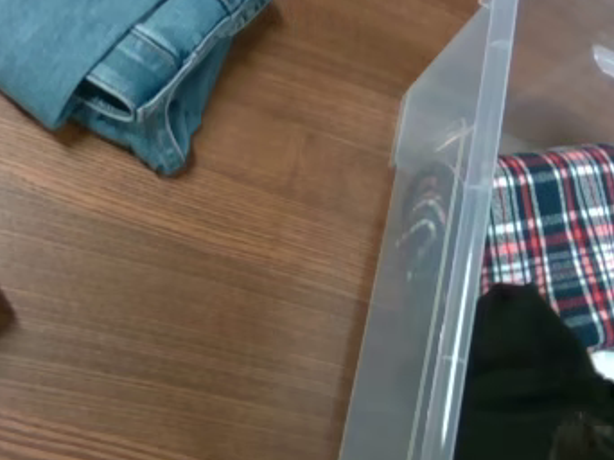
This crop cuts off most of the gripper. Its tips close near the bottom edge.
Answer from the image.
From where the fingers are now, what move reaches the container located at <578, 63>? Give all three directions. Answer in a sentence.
Expressed in the hand's own frame, the displacement to the container is 184 mm to the right, 10 mm up and 288 mm forward.
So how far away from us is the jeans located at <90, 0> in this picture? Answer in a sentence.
The distance between the camera and the jeans located at <90, 0> comes out to 322 mm.
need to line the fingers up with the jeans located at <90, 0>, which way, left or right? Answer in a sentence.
The jeans located at <90, 0> are positioned to the gripper's left.
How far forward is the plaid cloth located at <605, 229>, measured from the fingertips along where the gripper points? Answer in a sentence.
Along the tool axis, the plaid cloth sits beyond the tool tip by 263 mm.
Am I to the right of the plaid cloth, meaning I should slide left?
No.
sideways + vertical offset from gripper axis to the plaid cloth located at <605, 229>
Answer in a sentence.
In the tool frame, pointing the fingers straight at the plaid cloth located at <605, 229> calls for a shift of 212 mm to the right and 88 mm down.
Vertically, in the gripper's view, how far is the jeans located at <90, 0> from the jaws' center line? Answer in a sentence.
For the arm to point straight at the jeans located at <90, 0>, its up/down shift in the gripper's own frame is 46 mm up.
